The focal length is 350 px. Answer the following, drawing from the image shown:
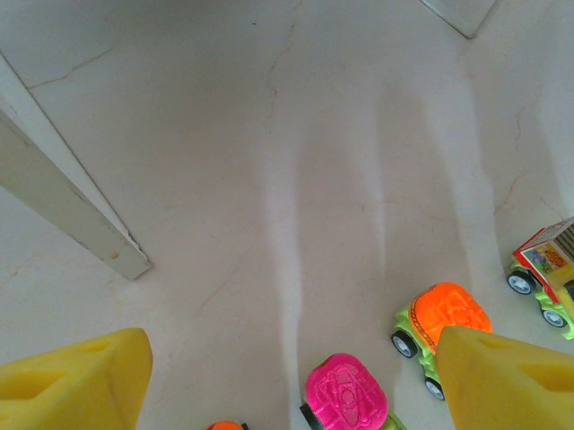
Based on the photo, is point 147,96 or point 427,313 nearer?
point 427,313

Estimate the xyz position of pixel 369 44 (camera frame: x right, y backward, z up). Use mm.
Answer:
(58, -248, 120)

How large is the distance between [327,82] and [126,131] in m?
0.127

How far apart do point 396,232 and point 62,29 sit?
243 mm

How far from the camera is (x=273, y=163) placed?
0.201 metres

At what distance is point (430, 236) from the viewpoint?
19.3cm

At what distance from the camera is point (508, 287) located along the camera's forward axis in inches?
7.32

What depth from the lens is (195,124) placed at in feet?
0.673

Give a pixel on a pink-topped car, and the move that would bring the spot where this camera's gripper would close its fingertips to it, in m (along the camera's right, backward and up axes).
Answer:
(345, 394), offset (0.019, -0.033, -0.030)

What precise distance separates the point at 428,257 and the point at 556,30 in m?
0.235

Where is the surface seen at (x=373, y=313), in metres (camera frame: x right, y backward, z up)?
(0.042, -0.172, -0.049)

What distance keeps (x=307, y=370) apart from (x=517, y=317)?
0.369 feet

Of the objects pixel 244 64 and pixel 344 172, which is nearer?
pixel 344 172

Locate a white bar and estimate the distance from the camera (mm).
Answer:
[63,198], 96 mm

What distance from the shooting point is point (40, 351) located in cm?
15.1

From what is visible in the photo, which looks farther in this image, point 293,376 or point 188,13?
point 188,13

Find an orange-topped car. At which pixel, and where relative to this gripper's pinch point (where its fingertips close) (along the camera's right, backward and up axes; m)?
(448, 317), offset (0.062, -0.045, -0.006)

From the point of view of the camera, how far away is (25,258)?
165mm

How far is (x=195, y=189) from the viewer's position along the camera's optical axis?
18.9 cm

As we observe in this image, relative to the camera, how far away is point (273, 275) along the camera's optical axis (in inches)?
6.89
